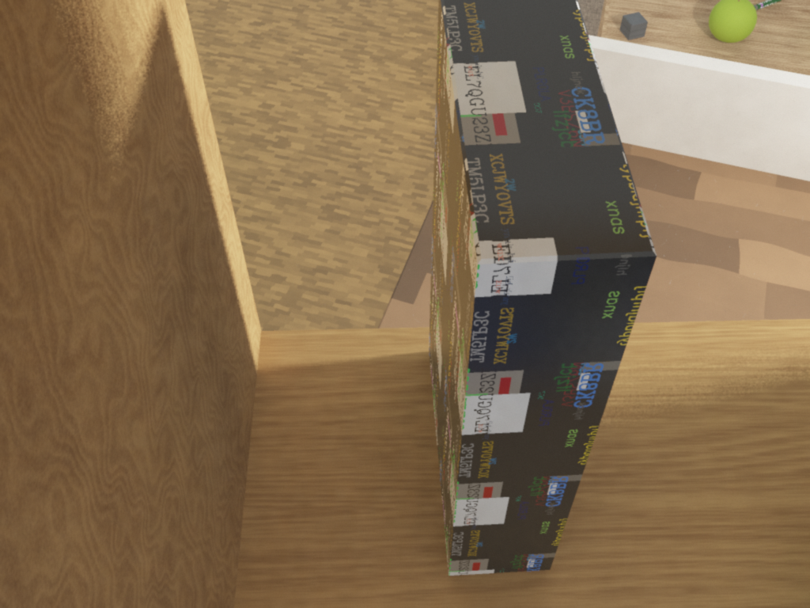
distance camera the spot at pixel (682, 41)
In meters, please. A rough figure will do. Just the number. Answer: 1.50
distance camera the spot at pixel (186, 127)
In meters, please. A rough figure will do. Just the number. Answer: 0.26
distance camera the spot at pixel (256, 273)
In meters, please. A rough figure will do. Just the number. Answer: 2.06
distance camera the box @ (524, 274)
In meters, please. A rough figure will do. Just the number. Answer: 0.19
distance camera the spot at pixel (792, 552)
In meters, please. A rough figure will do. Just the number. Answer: 0.33
